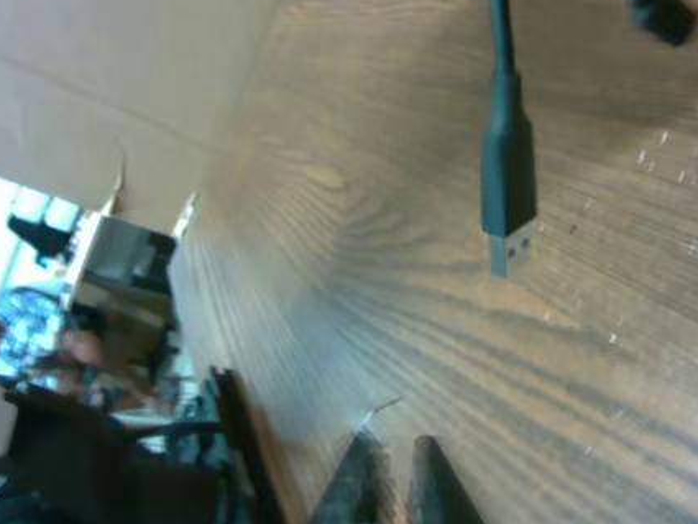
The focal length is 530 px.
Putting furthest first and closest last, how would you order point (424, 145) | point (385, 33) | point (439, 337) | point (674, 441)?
point (385, 33) → point (424, 145) → point (439, 337) → point (674, 441)

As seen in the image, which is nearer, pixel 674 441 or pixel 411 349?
pixel 674 441

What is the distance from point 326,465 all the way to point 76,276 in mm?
3745

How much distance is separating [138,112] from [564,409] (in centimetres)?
73.9

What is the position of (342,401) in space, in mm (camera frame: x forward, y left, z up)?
(326, 3, -85)

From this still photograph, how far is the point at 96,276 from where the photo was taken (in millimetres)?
3717

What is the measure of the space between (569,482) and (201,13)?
2.497ft

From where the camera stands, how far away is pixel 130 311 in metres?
3.691

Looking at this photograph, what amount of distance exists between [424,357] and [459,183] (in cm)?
9.8

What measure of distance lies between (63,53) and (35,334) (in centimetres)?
305.1

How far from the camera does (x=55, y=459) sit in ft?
0.949

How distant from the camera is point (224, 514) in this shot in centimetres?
34.5

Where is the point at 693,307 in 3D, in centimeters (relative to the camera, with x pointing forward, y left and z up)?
(16.4, -11.4, -1.5)

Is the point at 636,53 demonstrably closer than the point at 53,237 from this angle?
Yes

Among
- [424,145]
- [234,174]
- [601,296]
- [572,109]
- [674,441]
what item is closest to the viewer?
[674,441]

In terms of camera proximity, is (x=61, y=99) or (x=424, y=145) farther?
(x=61, y=99)

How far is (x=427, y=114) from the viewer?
345 mm

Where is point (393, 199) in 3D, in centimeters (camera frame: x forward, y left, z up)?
(34.8, -3.0, 4.1)

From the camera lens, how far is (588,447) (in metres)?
0.181

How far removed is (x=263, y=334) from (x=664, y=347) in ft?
1.124

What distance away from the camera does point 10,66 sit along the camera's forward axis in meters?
0.714

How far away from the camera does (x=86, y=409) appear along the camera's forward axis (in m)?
0.327

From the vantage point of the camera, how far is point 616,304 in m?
0.189
